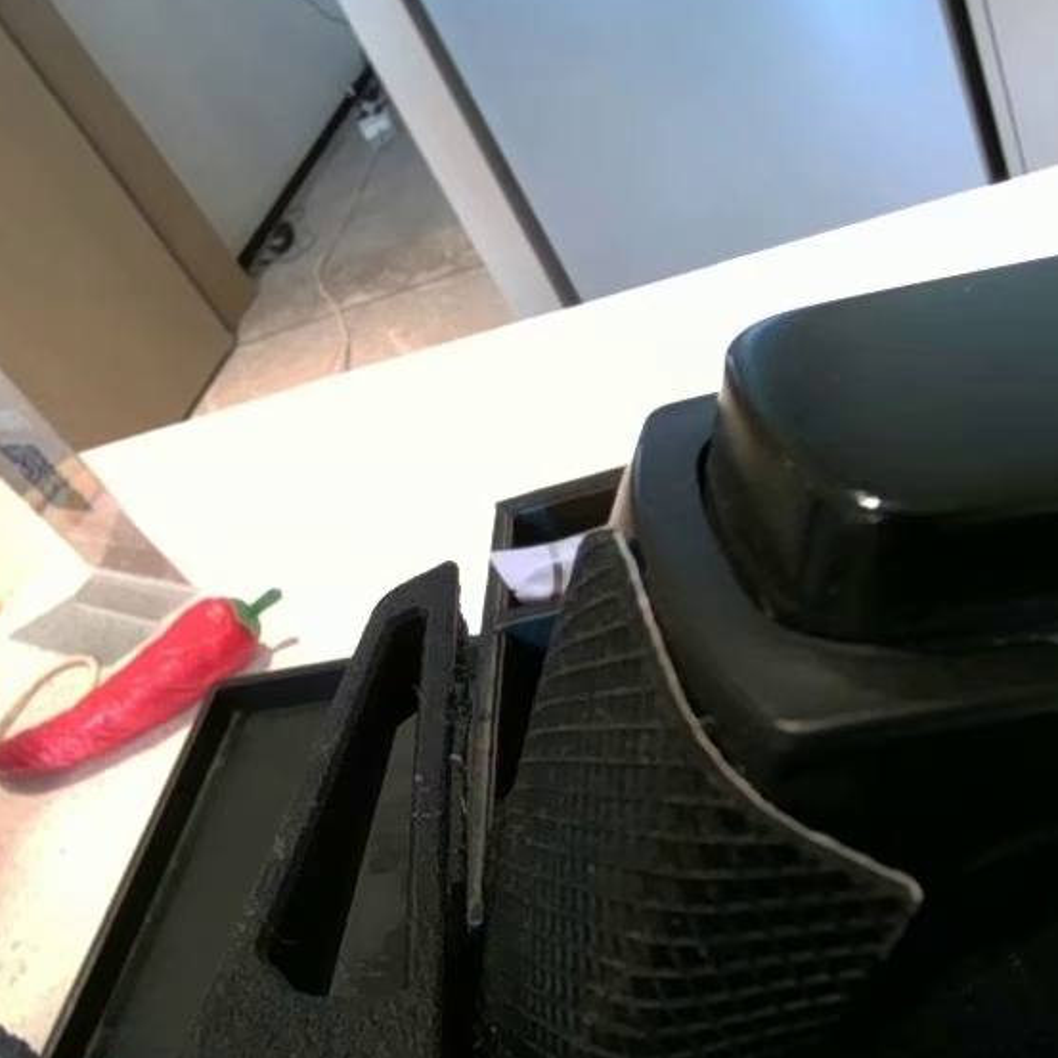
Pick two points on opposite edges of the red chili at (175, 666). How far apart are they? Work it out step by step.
Real size ≈ 14.3 cm
Edge pixels: (21, 774), (280, 594)
Size in the image = √((280 - 21)² + (774 - 594)²) = 315 px
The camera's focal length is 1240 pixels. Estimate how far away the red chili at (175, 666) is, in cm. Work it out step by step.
Distance = focal length × real size / size in the image = 1240 × 14.3 / 315 = 56.3 cm
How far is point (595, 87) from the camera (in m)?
1.719
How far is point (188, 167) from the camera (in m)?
3.200
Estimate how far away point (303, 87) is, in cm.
366.6
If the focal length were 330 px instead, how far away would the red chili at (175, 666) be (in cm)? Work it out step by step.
Distance = focal length × real size / size in the image = 330 × 14.3 / 315 = 15.0 cm
